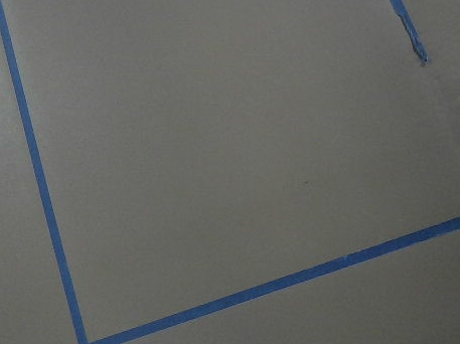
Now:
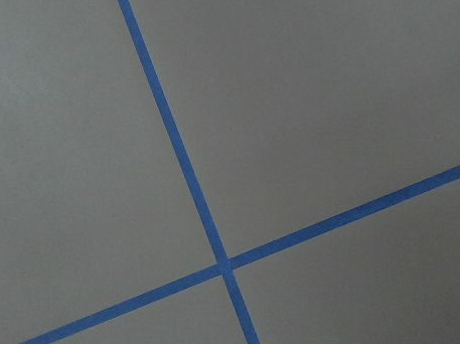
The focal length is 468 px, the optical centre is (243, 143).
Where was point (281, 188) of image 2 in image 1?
[137, 283]
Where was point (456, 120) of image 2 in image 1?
[288, 234]
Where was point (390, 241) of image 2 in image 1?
[223, 339]
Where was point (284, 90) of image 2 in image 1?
[148, 194]
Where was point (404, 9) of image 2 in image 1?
[254, 131]
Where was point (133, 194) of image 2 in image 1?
[14, 278]
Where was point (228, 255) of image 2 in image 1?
[89, 340]
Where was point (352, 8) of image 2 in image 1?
[212, 126]
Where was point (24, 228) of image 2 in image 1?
out of view
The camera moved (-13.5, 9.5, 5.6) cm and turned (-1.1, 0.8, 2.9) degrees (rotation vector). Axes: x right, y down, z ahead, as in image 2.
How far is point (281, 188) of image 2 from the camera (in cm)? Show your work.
Match in image 1: (137, 283)
Lens distortion: small
With the camera's turn undone = (137, 283) rotated by (1.1, -0.8, -2.9) degrees = (138, 279)
Disparity in x = 138 - 281 = -143 px
Pixels from centre = 138 - 243 = -105 px
Depth = (focal length * move right - pixels from centre * move ahead) / disparity = (468 * (-13.5) - (-105) * 5.6) / (-143) = (-6318 - (-588)) / (-143) = -5730 / (-143) = 40.1 cm
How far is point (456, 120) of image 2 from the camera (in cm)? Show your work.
Match in image 1: (288, 234)
Lens distortion: small
With the camera's turn undone = (288, 234) rotated by (1.1, -0.8, -2.9) degrees = (286, 222)
Disparity in x = 286 - 456 = -170 px
Pixels from centre = 286 - 243 = 43 px
Depth = (focal length * move right - pixels from centre * move ahead) / disparity = (468 * (-13.5) - 43 * 5.6) / (-170) = (-6318 - 240.8) / (-170) = -6558.8 / (-170) = 38.6 cm
